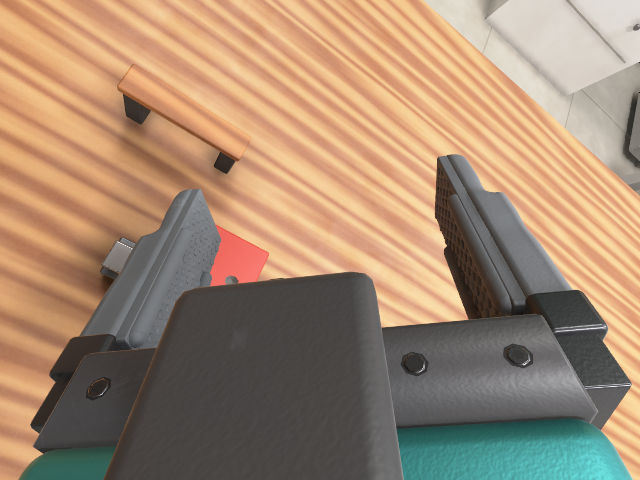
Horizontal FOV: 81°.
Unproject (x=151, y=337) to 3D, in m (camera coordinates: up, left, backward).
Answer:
(-0.028, 0.048, -0.106)

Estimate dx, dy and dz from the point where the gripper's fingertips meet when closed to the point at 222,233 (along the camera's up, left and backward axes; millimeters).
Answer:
(-12, 70, -109)

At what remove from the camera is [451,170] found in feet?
0.44

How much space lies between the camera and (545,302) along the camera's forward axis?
8.2 centimetres

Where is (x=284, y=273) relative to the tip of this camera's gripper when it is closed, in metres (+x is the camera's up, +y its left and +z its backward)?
(-0.052, 0.038, -0.239)

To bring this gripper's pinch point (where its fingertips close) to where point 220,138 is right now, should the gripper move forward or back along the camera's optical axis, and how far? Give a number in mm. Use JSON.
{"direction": "forward", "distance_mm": 168}

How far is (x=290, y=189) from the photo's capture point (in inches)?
16.21

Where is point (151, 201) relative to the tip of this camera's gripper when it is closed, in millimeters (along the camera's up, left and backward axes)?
(20, 159, -194)

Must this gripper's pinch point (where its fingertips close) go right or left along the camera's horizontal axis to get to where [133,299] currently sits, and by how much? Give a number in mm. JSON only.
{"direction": "left", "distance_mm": 53}

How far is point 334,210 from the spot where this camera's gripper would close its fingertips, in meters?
0.28

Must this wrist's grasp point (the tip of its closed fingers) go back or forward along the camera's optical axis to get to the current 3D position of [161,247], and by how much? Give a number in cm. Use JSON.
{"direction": "back", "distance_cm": 3.3}

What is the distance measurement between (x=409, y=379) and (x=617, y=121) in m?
2.69

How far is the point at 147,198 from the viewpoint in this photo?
1.150 feet

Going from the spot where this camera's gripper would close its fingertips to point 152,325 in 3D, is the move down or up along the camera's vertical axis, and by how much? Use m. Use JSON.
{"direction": "down", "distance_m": 0.040}

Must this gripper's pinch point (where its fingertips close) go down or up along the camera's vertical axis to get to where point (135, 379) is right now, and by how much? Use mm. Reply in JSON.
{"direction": "down", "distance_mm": 44}

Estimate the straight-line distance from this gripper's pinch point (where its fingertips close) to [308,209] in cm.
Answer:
26.1

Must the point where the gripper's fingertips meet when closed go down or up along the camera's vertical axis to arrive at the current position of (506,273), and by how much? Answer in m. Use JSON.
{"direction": "down", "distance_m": 0.025}

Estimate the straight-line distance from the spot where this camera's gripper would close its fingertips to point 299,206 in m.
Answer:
0.26

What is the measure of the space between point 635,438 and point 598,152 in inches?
72.39

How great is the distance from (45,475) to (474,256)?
0.10 metres
